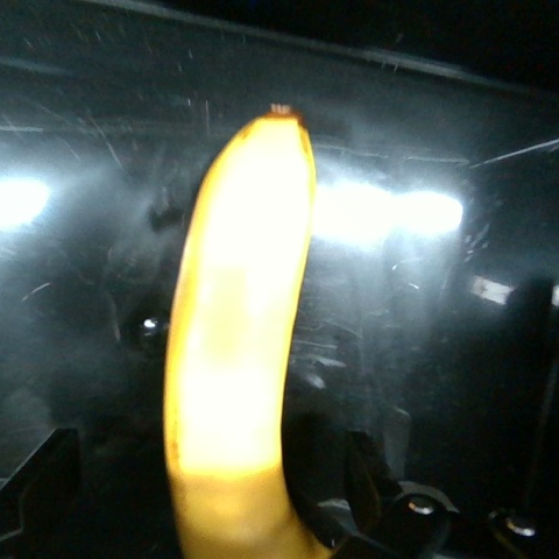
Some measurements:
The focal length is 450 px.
In the eye-in-hand camera, the up/down gap between the gripper's aim and the banana seen at 241,326 is 5.5 centimeters up.
Seen from the camera, the banana seen at 241,326 lies at a depth of 12.0 centimeters.
Compared with the jaws, the banana seen at 241,326 is off to the right.
